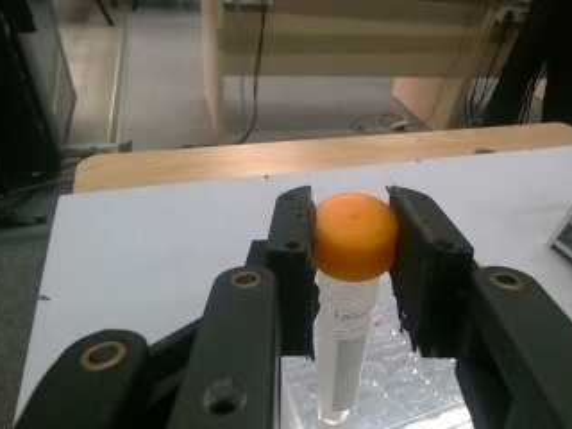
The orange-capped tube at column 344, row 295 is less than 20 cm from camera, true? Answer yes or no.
yes
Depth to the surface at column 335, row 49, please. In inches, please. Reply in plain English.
Measured from the camera, the surface at column 335, row 49 is 61.2 in away.
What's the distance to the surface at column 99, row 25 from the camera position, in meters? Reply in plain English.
From the lens, the surface at column 99, row 25 is about 2.976 m away.
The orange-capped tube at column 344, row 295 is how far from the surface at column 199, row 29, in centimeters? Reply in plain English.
Measured point to point, the surface at column 199, row 29 and the orange-capped tube at column 344, row 295 are 343.8 cm apart.
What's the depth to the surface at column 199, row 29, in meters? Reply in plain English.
From where the picture was taken, the surface at column 199, row 29 is about 3.119 m away.
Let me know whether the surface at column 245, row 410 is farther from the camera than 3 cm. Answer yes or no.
yes
